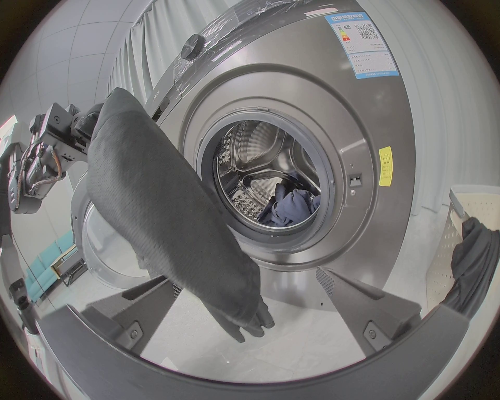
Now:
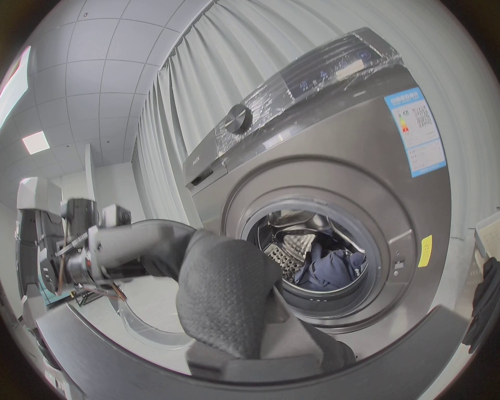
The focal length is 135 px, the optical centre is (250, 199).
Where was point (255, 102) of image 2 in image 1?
[209, 31]
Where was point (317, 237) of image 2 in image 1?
[282, 181]
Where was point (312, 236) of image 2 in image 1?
[278, 179]
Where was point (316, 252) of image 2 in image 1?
[280, 193]
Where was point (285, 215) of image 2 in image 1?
[251, 158]
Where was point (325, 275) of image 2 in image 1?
[286, 212]
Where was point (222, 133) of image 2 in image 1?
[179, 63]
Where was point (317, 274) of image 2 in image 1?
[278, 212]
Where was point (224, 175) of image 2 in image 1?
[179, 102]
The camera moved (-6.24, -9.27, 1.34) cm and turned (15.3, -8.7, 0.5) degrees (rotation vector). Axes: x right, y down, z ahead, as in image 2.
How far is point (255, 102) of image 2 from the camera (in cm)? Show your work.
In image 1: (209, 31)
Lens distortion: too large to triangulate
Depth by eye ≈ 21.7 cm
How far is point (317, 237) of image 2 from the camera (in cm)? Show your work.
In image 1: (282, 181)
Lens distortion: too large to triangulate
Depth by eye ≈ 51.2 cm
